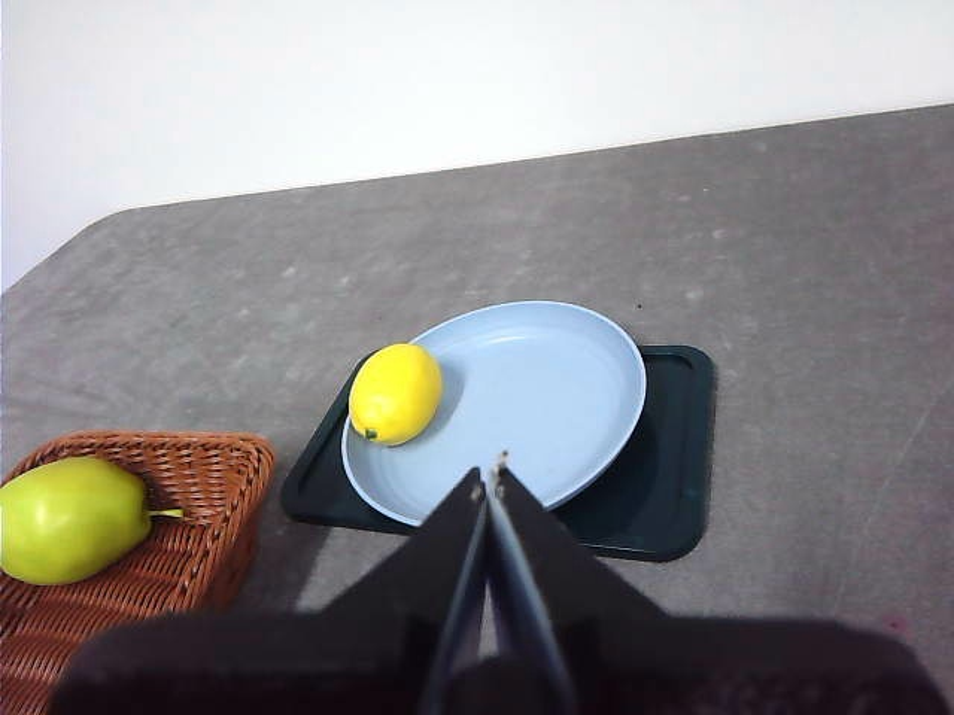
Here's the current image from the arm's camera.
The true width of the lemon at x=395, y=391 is 5.5 cm.
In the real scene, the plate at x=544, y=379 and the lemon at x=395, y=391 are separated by 10.3 cm, point to point.
